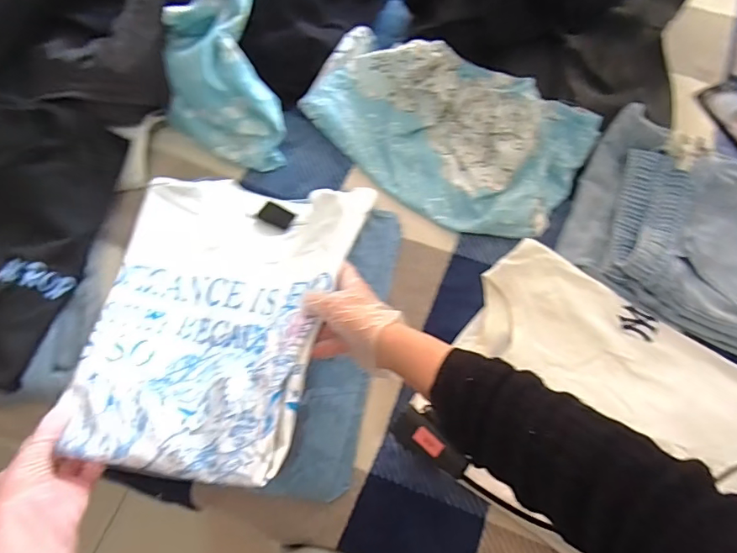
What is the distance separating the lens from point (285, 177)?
0.69m

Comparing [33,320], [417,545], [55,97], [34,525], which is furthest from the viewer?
[55,97]

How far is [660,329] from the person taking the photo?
53.9 centimetres

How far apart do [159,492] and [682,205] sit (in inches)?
28.16

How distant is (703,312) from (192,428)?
0.58 metres

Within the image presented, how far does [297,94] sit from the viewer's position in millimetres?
703

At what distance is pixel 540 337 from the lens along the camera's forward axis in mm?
552

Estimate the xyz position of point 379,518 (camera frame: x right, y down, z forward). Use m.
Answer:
(0.014, 0.259, 0.517)

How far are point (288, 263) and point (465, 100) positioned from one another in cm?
32.1

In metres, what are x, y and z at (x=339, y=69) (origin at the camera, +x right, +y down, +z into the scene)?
(-0.039, -0.297, 0.693)

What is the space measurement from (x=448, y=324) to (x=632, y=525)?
343 mm

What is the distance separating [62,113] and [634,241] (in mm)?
725

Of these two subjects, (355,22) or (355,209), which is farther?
(355,22)

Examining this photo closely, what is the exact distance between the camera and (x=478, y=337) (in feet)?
1.87

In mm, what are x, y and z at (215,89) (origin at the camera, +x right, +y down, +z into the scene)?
(-193, -240, 639)

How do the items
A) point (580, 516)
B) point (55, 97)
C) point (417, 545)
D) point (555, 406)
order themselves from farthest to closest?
point (55, 97)
point (417, 545)
point (555, 406)
point (580, 516)

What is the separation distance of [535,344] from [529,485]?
0.25m

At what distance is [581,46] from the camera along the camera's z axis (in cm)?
60.5

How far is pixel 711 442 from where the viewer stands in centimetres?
48.7

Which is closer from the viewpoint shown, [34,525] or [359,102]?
[34,525]

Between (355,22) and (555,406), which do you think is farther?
(355,22)

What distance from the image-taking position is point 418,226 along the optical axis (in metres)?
0.64

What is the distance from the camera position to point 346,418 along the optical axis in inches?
21.39
